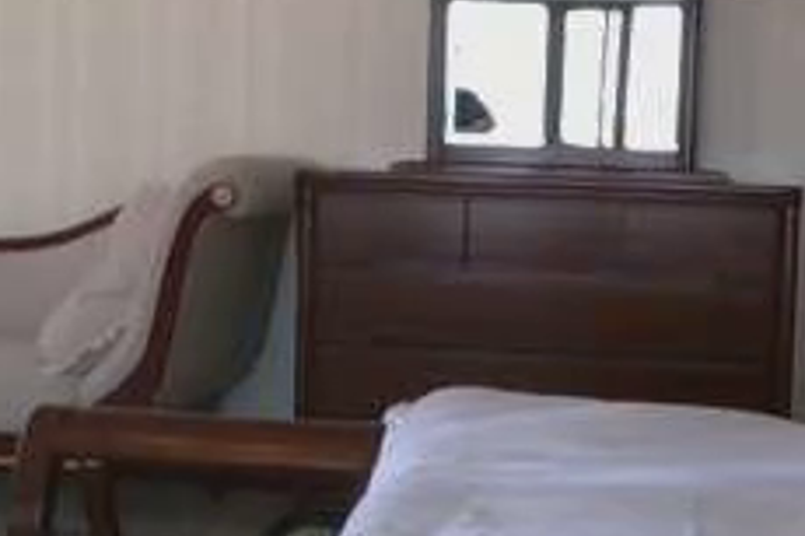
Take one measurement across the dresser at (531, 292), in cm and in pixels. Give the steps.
Physical size ≈ 112.7 cm
Endpoints: (302, 292), (796, 292)
Size in the image = 796 − 302 = 494 px
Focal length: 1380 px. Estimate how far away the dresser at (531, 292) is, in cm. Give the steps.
Depth = focal length × physical size / size in the image = 1380 × 112.7 / 494 = 314.8 cm
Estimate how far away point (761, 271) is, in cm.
309.4
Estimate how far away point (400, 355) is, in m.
3.17
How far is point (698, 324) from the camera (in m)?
3.11
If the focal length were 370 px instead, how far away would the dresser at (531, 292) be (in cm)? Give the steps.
Depth = focal length × physical size / size in the image = 370 × 112.7 / 494 = 84.4 cm
